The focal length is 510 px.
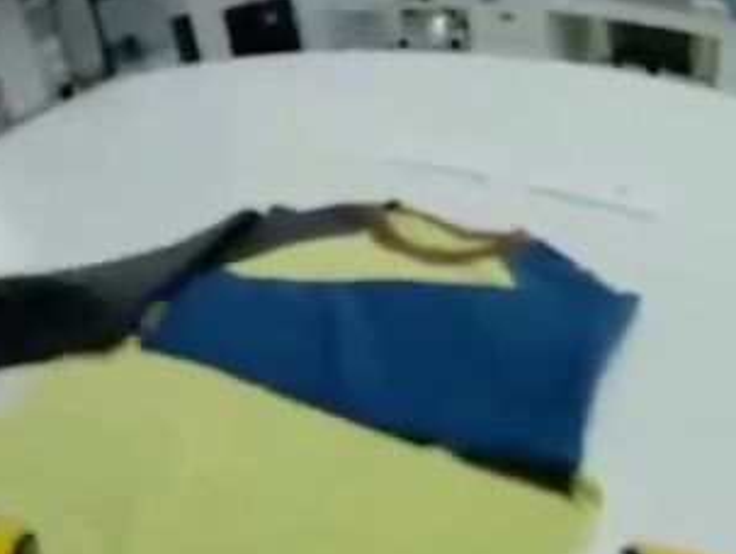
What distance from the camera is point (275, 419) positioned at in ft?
0.897

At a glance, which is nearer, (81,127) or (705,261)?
(705,261)

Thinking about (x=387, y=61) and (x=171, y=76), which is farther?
(x=171, y=76)

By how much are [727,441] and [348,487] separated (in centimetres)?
21.0

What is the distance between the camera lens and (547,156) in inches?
20.98

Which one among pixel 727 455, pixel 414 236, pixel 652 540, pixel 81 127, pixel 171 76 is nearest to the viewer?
pixel 652 540

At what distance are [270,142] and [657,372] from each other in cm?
56.3

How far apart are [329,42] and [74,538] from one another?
264.2 centimetres

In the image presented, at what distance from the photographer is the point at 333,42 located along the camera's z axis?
2486 millimetres

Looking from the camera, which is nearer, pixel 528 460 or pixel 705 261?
pixel 528 460

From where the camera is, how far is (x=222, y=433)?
0.876 ft

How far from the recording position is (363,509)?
221 millimetres

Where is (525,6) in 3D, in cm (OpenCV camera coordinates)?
(71.5, -118.5, 193.9)

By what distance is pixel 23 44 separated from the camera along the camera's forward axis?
12.899ft

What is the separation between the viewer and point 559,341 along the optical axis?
0.292m

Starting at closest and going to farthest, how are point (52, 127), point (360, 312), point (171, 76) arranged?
point (360, 312) → point (52, 127) → point (171, 76)

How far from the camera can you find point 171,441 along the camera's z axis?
26.4 cm

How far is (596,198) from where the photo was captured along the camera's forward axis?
0.447 meters

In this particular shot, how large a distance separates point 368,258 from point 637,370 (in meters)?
0.214

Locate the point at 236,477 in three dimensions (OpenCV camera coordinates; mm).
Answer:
(-66, 103, 242)

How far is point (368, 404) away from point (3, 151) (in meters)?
1.319

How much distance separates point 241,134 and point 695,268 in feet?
2.034

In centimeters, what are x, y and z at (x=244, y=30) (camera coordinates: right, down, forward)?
(-59.3, -125.2, 230.0)
